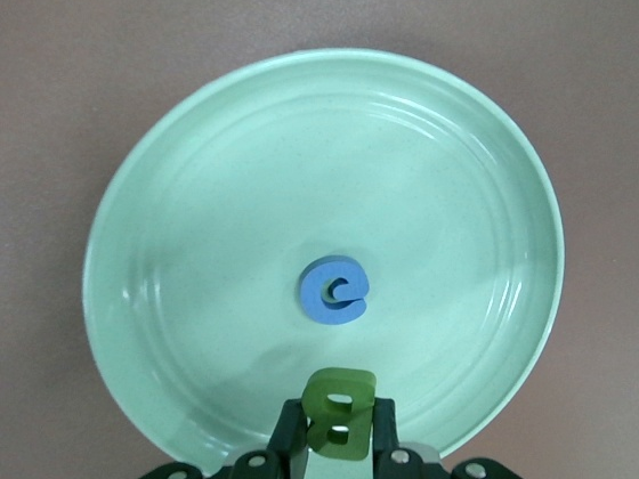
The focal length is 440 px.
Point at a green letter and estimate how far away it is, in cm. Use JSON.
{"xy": [339, 412], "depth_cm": 14.6}
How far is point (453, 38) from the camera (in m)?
0.180
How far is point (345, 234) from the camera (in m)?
0.192
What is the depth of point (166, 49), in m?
0.160
